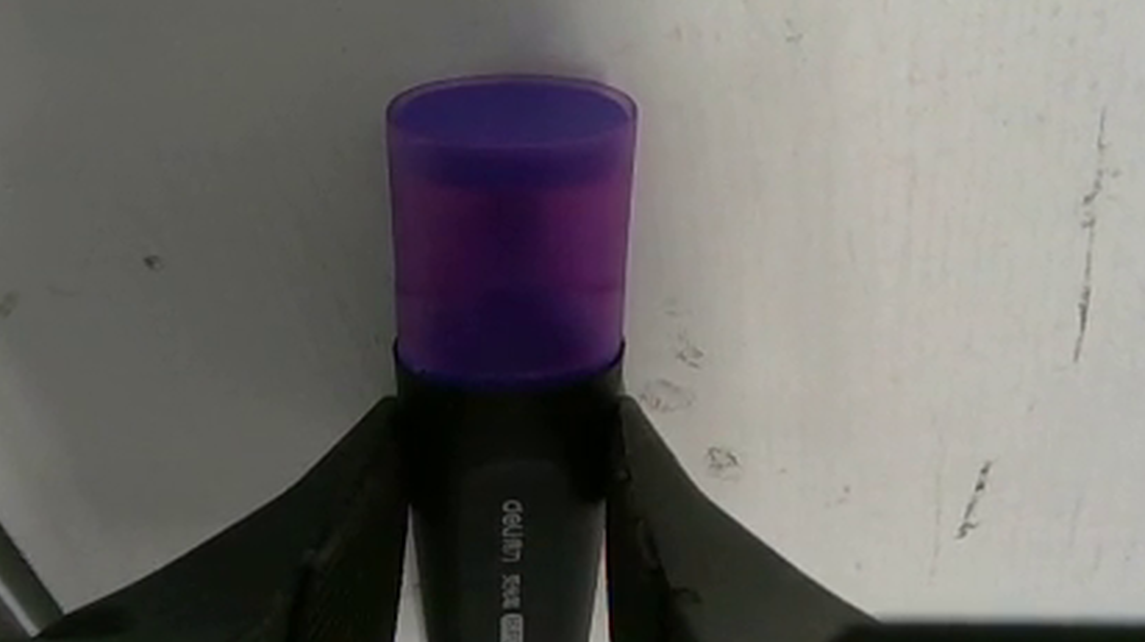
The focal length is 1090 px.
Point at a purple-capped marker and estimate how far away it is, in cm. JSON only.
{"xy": [512, 168], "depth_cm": 11.1}
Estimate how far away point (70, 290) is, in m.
0.135
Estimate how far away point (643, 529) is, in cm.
9.8
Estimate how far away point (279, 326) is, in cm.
14.0
